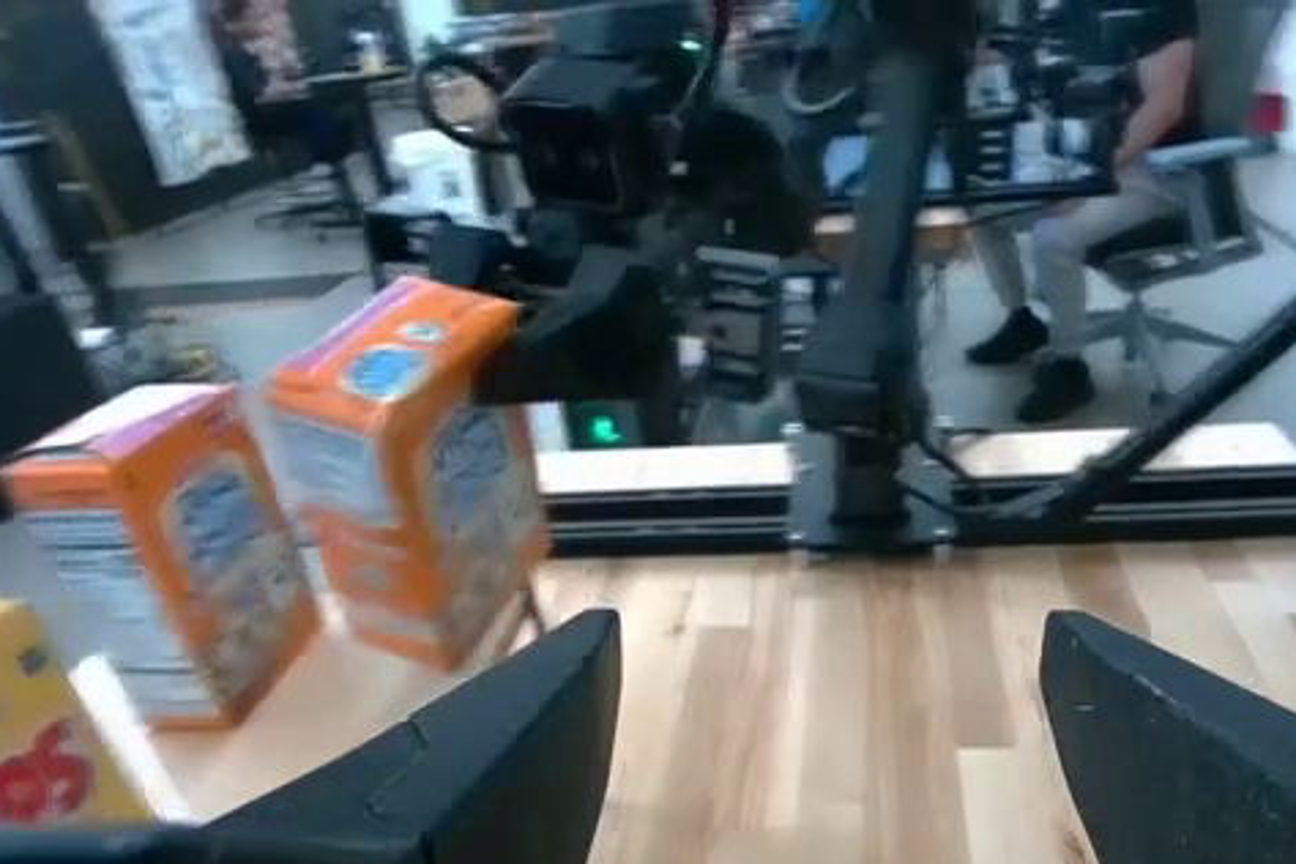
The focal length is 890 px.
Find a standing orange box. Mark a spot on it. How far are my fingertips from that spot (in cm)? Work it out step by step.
Where the fingertips would meet: pixel (845, 654), depth ≈ 11.0 cm
Standing orange box: pixel (157, 548), depth ≈ 31.2 cm
Forward = object depth − fingertip depth = 31.2 − 11.0 = 20.2 cm
Right of the fingertips ≈ -22.5 cm
Down from the fingertips ≈ -0.2 cm
Straight-line distance = √(forward² + right² + down²) = √(20.2² + (-22.5)² + (-0.2)²) = 30.2 cm
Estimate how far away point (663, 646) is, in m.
0.608
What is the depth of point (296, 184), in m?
5.474
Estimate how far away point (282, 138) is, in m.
5.254
